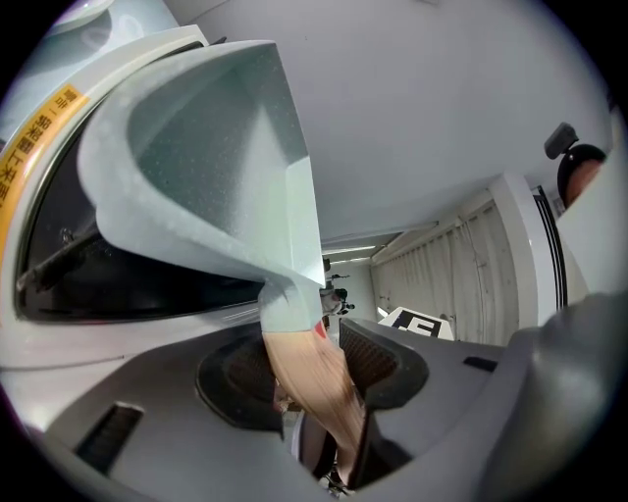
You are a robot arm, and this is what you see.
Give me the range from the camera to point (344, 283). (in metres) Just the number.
5.04
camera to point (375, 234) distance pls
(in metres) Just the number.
1.73
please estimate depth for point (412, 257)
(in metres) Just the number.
2.75
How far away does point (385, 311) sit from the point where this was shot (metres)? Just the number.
4.21
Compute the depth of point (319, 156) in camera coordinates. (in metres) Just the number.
0.60
